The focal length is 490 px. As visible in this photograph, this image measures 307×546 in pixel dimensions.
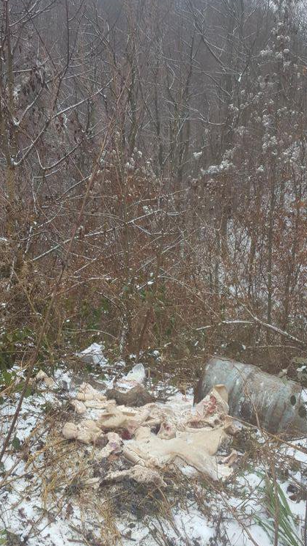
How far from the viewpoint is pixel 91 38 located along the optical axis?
25.1 feet

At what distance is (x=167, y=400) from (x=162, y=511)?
1.34 meters

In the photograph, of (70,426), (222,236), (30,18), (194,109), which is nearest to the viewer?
(70,426)

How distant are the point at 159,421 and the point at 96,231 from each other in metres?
2.58

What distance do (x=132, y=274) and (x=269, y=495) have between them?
2.85m

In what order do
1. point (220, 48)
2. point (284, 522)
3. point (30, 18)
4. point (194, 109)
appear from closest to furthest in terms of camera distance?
point (284, 522)
point (30, 18)
point (194, 109)
point (220, 48)

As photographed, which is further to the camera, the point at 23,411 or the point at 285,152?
the point at 285,152

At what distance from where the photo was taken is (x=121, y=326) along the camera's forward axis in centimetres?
465

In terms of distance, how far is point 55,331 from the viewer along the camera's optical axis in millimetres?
4222

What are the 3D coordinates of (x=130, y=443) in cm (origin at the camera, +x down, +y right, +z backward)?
(102, -14, -287)

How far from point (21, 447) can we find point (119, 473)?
1.94 feet

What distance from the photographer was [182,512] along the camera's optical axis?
239cm

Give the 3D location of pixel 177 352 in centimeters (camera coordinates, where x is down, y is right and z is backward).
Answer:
(75, 23, -453)

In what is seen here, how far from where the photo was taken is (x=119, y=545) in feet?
7.22

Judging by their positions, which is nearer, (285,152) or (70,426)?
(70,426)

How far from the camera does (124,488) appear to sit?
8.27ft

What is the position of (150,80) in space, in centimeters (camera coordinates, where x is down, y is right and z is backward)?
(-342, -5, -881)

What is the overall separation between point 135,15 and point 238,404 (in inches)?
273

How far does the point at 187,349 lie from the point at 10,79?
9.62 ft

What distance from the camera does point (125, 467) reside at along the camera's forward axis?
267 centimetres

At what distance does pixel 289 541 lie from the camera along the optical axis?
7.08 ft

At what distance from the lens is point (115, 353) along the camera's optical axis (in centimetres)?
439

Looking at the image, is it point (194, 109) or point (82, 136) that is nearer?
point (82, 136)
